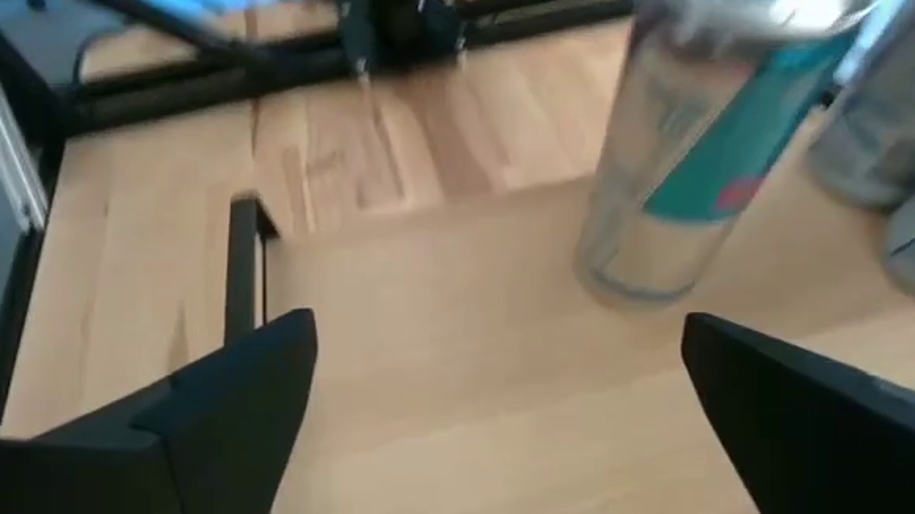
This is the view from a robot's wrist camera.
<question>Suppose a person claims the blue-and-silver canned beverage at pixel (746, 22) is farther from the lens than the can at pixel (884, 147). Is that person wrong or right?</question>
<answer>wrong</answer>
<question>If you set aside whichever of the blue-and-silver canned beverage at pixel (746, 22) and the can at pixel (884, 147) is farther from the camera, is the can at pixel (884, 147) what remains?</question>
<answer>no</answer>
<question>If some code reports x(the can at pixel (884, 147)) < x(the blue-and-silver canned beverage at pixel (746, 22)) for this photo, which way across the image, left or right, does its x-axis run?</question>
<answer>left</answer>
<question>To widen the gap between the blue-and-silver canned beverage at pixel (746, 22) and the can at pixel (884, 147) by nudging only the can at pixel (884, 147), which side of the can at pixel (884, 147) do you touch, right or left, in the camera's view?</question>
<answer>left</answer>
